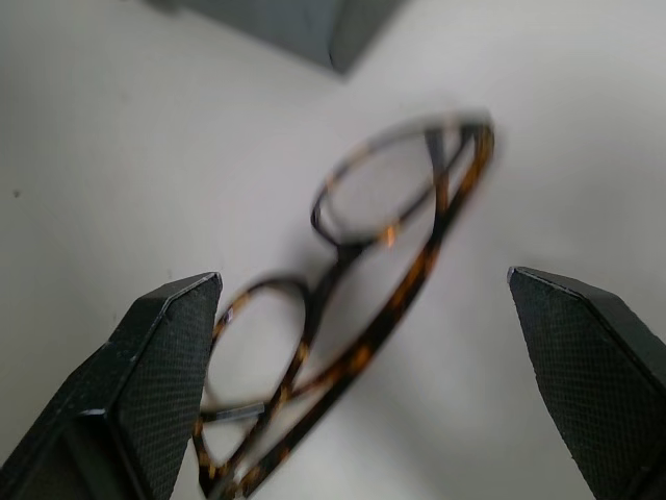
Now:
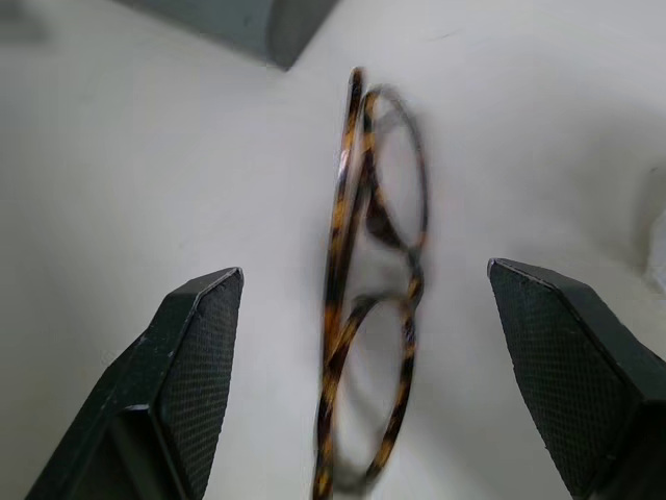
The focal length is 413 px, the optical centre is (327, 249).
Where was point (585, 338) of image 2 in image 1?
on the gripper
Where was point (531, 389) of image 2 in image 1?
on the gripper
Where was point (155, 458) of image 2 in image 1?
on the gripper
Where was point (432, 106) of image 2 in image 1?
[503, 121]
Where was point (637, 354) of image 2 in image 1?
on the gripper
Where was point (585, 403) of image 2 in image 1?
on the gripper
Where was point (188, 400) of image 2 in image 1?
on the gripper
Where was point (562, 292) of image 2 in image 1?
on the gripper
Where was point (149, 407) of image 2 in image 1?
on the gripper
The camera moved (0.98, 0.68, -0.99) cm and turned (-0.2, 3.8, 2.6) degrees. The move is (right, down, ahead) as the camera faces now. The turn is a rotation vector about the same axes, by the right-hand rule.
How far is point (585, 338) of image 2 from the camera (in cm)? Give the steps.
In image 1: it moves with the camera, so can't triangulate
Estimated depth: about 6.5 cm
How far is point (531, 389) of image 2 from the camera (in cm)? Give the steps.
In image 1: it moves with the camera, so can't triangulate
Estimated depth: about 8.2 cm
